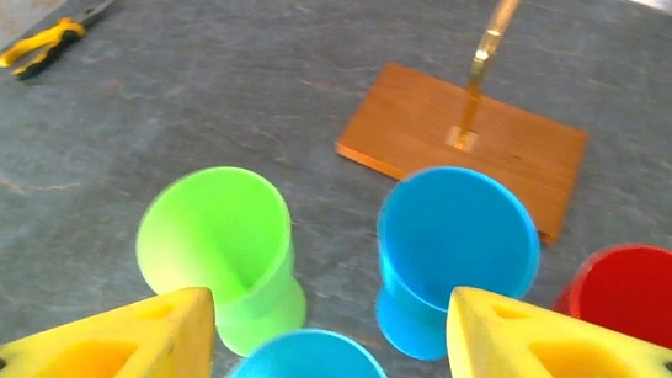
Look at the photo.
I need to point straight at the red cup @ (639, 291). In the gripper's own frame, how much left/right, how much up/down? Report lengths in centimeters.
16.7 centimeters right; 11.9 centimeters down
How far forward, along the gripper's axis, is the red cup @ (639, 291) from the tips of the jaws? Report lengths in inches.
5.0 inches
